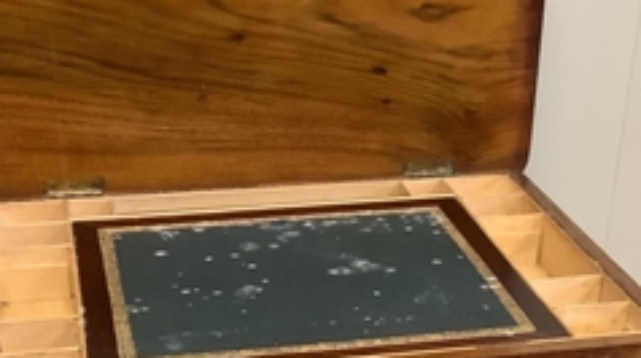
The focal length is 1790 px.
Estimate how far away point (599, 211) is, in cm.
185.8
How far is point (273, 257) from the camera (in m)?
1.515
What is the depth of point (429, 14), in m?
1.604
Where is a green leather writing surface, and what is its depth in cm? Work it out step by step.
Pixel: (300, 283)
Opposite edges: (111, 289), (499, 283)
Span in pixels = √((499 - 111)² + (289 - 283)²) = 388 px
True span ≈ 31.7 cm
Depth = focal length · true span / span in pixels = 1790 · 31.7 / 388 = 146.2 cm
